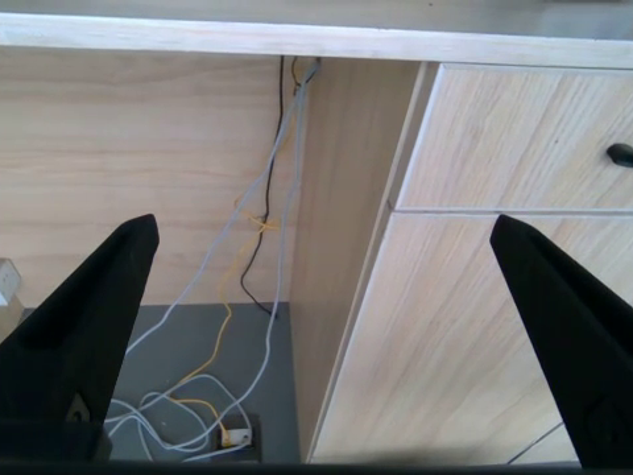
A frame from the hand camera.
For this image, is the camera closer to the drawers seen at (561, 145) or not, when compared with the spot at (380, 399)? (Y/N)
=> Y
